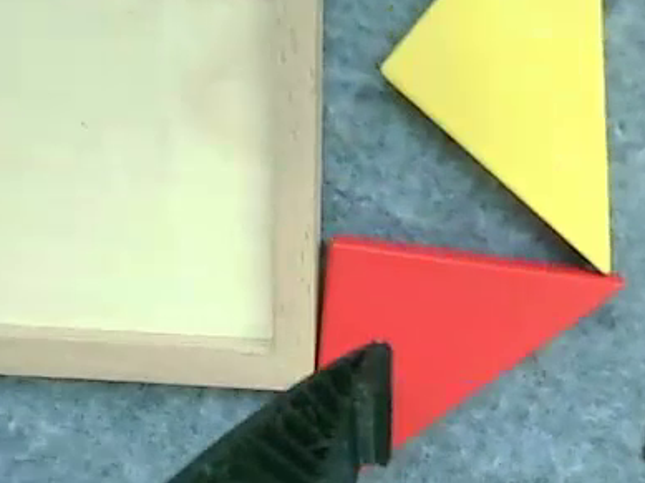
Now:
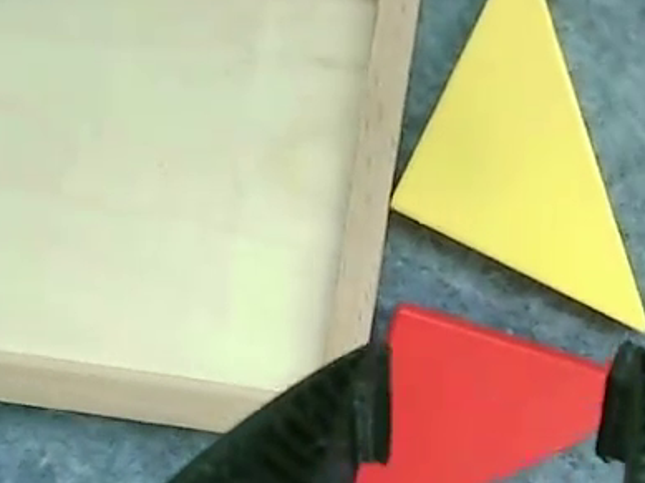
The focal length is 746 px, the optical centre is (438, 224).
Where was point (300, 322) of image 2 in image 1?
[244, 268]
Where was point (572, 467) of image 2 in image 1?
[538, 384]
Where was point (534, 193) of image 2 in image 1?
[466, 112]
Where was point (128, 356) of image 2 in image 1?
[77, 316]
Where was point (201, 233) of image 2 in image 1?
[130, 186]
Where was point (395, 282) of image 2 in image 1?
[336, 218]
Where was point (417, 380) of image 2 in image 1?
[366, 316]
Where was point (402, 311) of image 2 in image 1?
[342, 247]
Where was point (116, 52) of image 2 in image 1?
[12, 5]
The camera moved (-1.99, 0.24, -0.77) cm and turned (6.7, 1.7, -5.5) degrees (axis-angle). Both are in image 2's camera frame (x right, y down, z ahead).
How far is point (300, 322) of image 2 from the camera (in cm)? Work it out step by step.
Same point in image 1: (244, 268)
Lens distortion: small
Corrected for the turn = (244, 268) rotated by (-6.7, -1.7, 5.5) degrees = (210, 337)
Disparity in x = 210 - 300 = -90 px
Pixels from centre = 210 - 438 = -228 px
Depth = (focal length · move right - pixels from centre · move ahead) / disparity = (746 · (-1.99) - (-228) · (-0.77)) / (-90) = (-1484.54 - 175.56) / (-90) = -1660.1 / (-90) = 18.4 cm
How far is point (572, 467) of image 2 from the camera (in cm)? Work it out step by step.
Same point in image 1: (538, 384)
Lens distortion: small
Corrected for the turn = (538, 384) rotated by (-6.7, -1.7, 5.5) degrees = (498, 485)
Disparity in x = 498 - 572 = -74 px
Pixels from centre = 498 - 438 = 60 px
Depth = (focal length · move right - pixels from centre · move ahead) / disparity = (746 · (-1.99) - 60 · (-0.77)) / (-74) = (-1484.54 - (-46.2)) / (-74) = -1438.34 / (-74) = 19.4 cm
